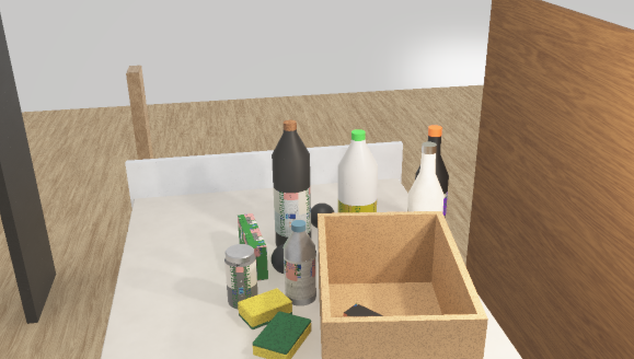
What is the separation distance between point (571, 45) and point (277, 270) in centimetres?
80.6

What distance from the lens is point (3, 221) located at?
260.9 cm

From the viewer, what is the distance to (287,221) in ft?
5.001

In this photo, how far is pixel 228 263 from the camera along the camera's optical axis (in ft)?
4.273

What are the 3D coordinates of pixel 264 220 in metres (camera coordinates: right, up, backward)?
(-0.138, -0.108, -1.708)

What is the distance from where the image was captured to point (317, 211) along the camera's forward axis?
5.333 feet

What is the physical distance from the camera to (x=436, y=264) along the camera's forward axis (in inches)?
53.74

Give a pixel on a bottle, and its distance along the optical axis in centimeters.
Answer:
(290, 183), 148.3 centimeters

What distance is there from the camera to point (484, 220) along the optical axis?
1.959 m

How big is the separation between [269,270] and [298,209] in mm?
156

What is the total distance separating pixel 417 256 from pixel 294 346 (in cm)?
35.6

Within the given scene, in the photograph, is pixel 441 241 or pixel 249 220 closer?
pixel 441 241

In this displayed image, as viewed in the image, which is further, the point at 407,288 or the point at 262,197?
the point at 262,197

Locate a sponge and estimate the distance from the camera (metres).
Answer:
[264, 308], 1.288 metres

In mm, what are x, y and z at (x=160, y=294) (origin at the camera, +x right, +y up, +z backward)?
(-336, -248, -1395)

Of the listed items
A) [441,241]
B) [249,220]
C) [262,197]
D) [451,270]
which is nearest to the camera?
[451,270]

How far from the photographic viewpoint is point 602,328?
1.371 metres

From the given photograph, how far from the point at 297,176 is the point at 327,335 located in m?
0.522

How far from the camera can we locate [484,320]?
102.1 cm
